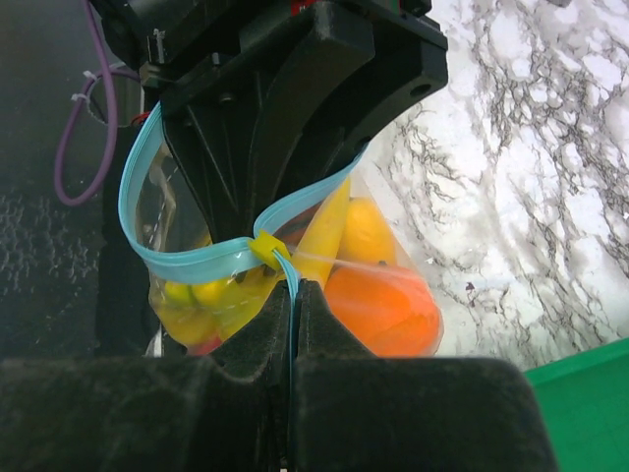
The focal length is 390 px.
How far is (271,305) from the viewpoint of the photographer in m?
0.113

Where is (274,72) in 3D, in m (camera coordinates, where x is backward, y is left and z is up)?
(-0.128, 0.014, 0.055)

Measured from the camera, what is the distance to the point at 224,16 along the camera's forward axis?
124mm

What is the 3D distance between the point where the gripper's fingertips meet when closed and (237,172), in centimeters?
5.3

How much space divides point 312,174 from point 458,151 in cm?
32.4

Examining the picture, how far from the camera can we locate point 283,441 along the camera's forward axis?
68 mm

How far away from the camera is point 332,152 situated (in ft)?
0.517

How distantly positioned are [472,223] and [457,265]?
0.050 metres

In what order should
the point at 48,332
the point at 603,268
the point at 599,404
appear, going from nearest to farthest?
the point at 599,404, the point at 48,332, the point at 603,268

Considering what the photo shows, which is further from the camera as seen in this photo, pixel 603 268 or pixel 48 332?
pixel 603 268

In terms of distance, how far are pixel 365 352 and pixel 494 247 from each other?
0.362 metres

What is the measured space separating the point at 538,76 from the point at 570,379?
0.359 m

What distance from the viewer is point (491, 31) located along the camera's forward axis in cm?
50.3

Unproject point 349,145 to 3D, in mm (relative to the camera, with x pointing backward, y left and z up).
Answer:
(-158, -13, 38)

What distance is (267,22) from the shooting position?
11.6 cm

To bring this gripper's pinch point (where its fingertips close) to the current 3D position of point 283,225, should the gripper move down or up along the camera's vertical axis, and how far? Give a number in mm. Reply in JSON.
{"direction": "up", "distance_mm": 25}

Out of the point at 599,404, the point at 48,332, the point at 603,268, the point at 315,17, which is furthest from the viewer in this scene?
the point at 603,268

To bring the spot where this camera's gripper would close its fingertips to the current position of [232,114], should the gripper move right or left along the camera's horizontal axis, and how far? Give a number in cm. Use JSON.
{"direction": "left", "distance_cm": 2.8}

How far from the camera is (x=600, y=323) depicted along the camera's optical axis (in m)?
0.368

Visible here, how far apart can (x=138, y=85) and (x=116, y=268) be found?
0.779 feet

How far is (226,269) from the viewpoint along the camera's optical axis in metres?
0.154

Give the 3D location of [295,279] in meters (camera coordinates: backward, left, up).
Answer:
(-0.135, 0.008, -0.014)

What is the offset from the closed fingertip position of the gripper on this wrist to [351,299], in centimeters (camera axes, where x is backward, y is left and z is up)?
(-5.1, -2.3, -1.2)

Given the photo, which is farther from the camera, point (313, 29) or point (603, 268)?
point (603, 268)

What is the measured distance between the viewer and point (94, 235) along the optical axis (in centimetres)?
39.7

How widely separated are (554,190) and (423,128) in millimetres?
160

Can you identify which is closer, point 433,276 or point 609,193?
point 433,276
